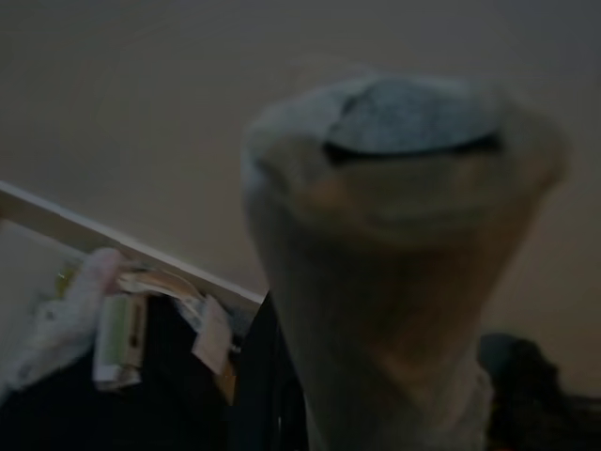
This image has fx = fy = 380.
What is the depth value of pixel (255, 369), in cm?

About 7 cm.

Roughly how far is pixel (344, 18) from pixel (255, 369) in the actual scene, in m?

About 0.26 m.

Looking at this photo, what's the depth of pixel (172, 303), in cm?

About 54 cm.

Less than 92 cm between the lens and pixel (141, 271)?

Yes.

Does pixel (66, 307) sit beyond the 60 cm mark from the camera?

No.

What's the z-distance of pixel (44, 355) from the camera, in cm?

About 43 cm.

